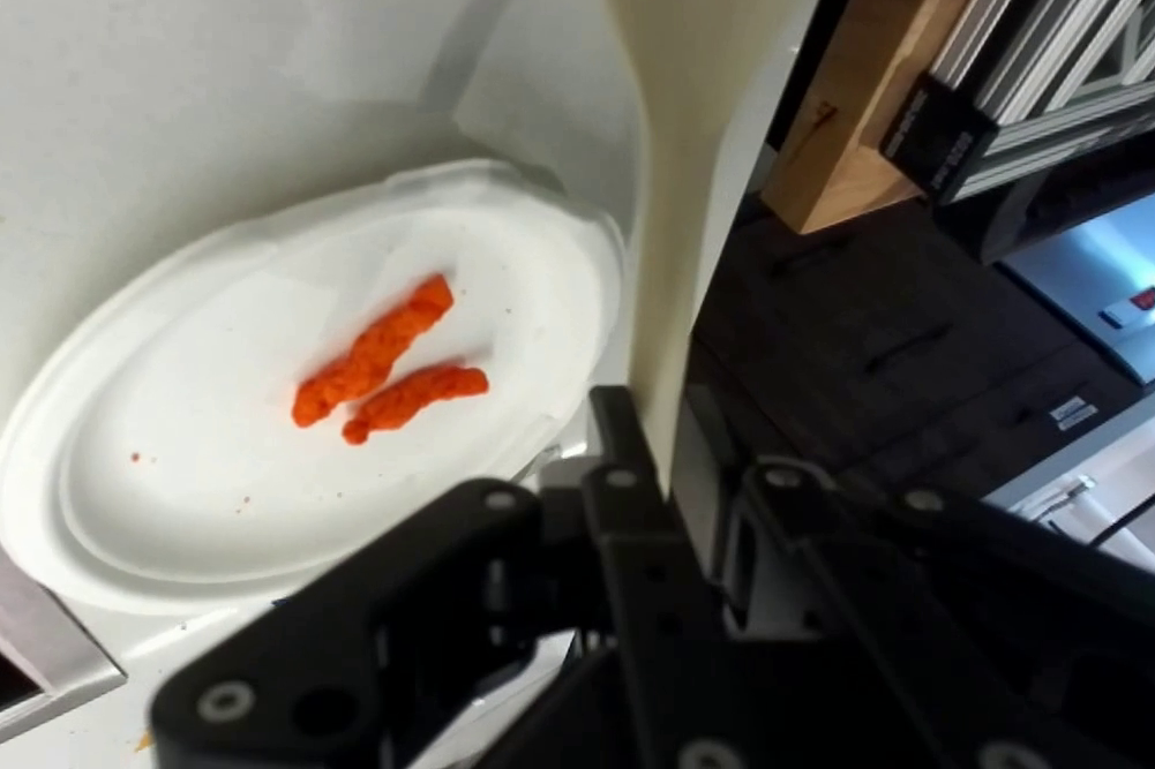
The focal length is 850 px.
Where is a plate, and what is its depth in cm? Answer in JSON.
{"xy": [178, 447], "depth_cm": 19.0}
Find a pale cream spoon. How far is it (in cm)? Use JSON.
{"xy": [674, 171], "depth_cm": 14.9}
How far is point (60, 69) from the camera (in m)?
0.117
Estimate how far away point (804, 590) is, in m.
0.101
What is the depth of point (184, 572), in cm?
21.3
